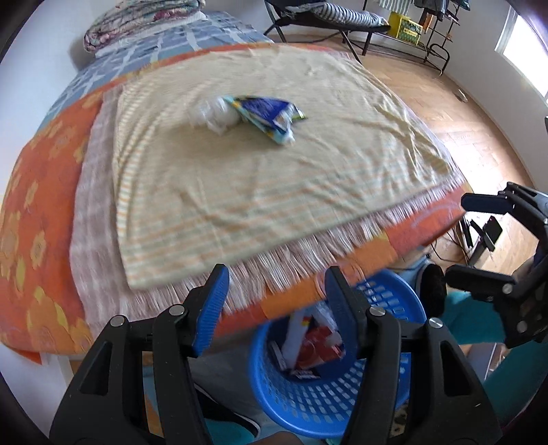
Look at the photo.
hey which is further back, point (244, 36) or point (251, 293)
point (244, 36)

Where in the image do you see the blue wrapper, and how far from the camera (in m)?
(267, 113), 0.226 m

